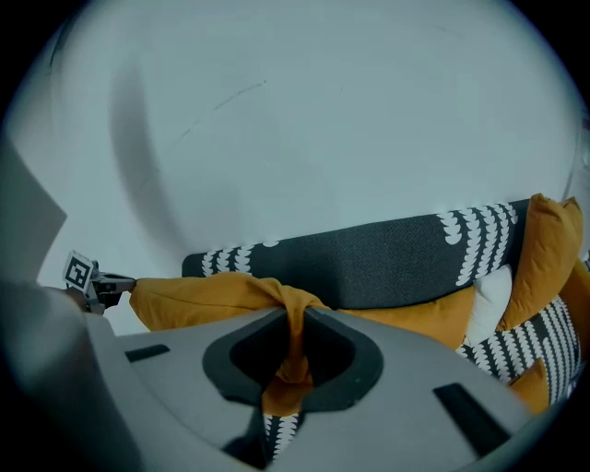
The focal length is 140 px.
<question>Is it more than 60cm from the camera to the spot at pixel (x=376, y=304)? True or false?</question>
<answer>False.</answer>
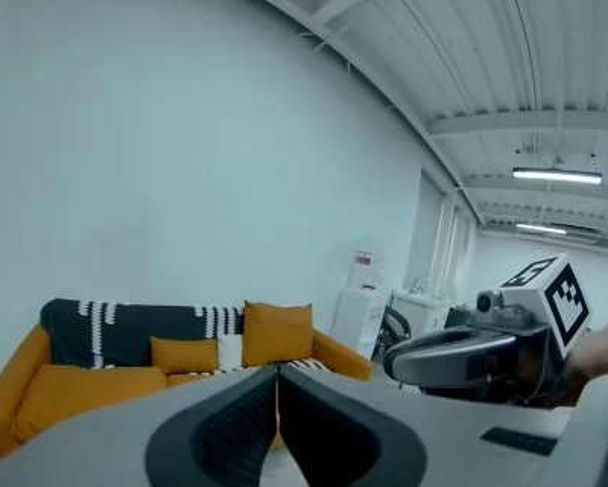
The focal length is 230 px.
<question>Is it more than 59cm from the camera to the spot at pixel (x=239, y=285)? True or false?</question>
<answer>True.</answer>
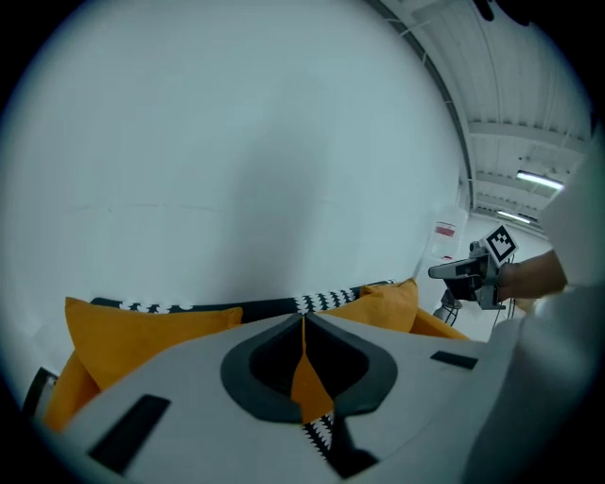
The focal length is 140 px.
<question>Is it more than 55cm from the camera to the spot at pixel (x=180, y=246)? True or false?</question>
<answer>False.</answer>
